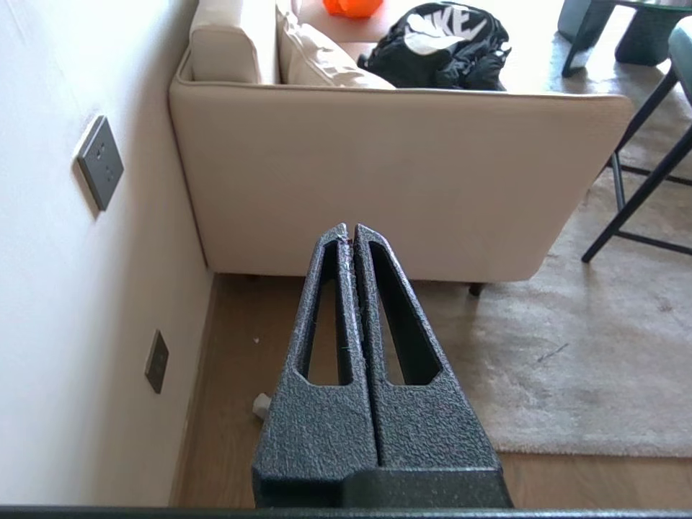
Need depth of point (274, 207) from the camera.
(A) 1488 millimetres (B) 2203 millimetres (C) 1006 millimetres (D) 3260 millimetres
(C)

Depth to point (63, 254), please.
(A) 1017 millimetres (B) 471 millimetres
(B)

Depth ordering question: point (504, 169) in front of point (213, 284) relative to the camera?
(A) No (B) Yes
(B)

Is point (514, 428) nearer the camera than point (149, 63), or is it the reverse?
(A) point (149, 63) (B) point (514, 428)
(A)

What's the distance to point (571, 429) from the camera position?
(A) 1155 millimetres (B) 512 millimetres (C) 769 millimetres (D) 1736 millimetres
(A)

